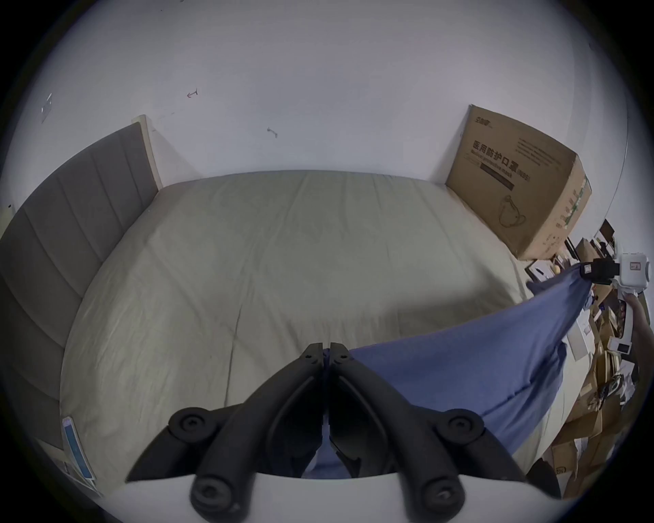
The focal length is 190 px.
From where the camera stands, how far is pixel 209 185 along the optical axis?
25.34 inches

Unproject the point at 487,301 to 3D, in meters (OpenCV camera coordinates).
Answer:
(0.388, 0.096, 0.357)

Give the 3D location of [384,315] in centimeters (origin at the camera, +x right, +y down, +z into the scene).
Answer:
(9.9, 9.3, 32.2)

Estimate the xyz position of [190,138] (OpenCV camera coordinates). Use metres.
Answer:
(-0.581, -0.523, 0.571)

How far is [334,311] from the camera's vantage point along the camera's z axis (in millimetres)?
320

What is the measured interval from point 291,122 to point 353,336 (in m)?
0.777

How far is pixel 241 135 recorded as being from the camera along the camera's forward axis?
2.059ft

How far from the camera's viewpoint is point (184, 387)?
197 mm

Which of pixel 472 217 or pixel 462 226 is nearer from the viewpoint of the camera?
pixel 462 226

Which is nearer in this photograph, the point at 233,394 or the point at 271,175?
the point at 233,394

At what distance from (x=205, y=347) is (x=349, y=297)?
262mm

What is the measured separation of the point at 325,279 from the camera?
36.7cm

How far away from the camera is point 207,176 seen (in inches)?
28.16

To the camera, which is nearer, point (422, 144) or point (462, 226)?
point (462, 226)

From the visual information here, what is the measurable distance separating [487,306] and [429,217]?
1.157ft

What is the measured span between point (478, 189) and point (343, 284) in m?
0.842

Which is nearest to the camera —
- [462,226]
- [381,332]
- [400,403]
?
[400,403]

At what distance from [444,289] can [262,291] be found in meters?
0.376

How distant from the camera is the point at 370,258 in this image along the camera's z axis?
1.372ft

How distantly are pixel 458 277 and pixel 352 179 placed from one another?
0.542 metres

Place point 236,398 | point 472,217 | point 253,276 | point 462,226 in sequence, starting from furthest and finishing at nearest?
point 472,217 > point 462,226 > point 253,276 > point 236,398

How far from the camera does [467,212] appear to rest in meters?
0.679

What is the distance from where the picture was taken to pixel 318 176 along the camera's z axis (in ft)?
2.383
